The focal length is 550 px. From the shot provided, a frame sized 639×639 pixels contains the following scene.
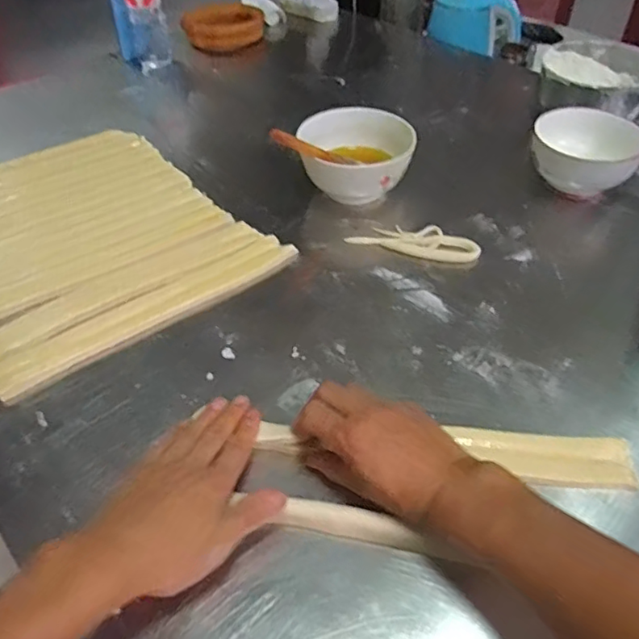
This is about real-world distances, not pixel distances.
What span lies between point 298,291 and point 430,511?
0.316 meters

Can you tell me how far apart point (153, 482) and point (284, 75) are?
113.6 cm

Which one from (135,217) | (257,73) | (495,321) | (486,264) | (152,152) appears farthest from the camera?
(257,73)

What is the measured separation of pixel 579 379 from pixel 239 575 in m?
0.363

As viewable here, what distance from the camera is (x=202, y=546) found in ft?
1.230

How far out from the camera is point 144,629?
389 millimetres

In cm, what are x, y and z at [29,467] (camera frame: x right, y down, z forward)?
(-25.3, 12.9, 48.4)

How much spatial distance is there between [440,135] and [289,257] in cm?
39.9

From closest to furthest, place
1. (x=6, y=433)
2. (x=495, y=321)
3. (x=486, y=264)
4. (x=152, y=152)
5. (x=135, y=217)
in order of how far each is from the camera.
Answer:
(x=6, y=433) → (x=495, y=321) → (x=486, y=264) → (x=135, y=217) → (x=152, y=152)

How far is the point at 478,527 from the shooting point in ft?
1.151

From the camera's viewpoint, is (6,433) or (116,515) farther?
(6,433)

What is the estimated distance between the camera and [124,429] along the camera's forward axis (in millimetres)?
505

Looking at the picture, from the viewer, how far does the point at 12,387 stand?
0.536 meters

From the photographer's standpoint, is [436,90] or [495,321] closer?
[495,321]

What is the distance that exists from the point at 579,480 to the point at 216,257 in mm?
449

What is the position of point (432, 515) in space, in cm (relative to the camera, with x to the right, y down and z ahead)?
(7.7, 13.4, 37.9)

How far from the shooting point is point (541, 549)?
12.35 inches

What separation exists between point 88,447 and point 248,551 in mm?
178

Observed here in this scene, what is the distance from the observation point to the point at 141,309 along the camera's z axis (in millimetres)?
609

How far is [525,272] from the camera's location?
64.7 centimetres

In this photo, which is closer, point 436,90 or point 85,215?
point 85,215

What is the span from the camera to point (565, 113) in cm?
74.7

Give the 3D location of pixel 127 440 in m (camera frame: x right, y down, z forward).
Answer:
(-0.173, 0.108, 0.499)
